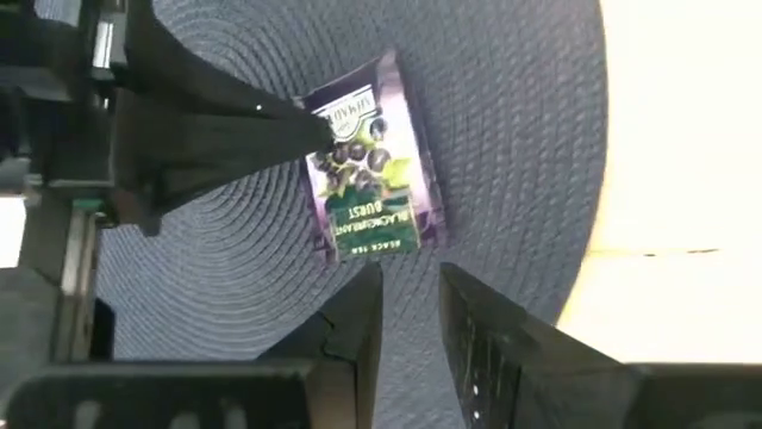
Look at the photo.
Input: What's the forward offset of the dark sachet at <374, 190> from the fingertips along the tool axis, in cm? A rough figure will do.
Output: It's 6 centimeters.
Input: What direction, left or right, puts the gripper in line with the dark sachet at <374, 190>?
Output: Pretty sure it's left.
